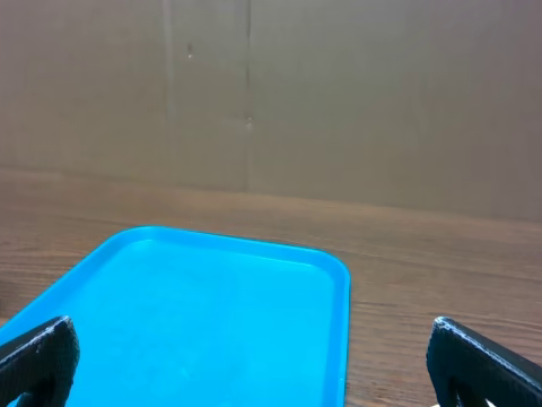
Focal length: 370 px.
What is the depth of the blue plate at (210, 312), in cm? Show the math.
Real span ≈ 31.6 cm
Edges: (15, 316), (348, 316)
Span in the image = 348 - 15 = 333 px
Distance from the camera = focal length × real span / span in the image = 370 × 31.6 / 333 = 35.1 cm
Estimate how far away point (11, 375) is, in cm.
7.0
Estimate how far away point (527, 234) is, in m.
0.524
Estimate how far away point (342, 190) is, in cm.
61.4
